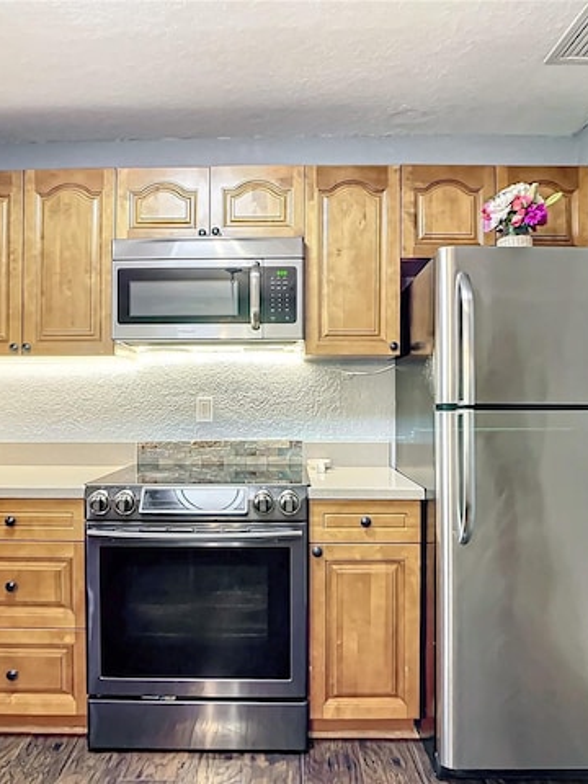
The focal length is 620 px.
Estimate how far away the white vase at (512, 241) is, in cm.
211.3
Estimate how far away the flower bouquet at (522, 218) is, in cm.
215.4
